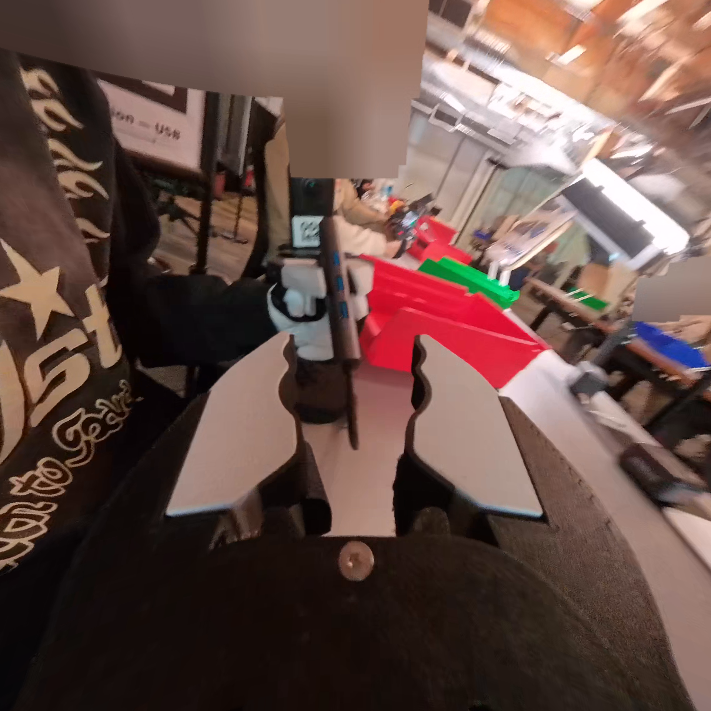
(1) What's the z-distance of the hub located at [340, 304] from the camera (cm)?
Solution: 18.5 cm
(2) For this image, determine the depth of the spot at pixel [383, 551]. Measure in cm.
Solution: 5.1 cm
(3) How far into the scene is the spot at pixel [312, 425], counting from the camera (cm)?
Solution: 29.8 cm
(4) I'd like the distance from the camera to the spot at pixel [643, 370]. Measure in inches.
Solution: 69.5 in
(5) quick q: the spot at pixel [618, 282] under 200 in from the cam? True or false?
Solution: True
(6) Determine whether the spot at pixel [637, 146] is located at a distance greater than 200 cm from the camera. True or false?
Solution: True
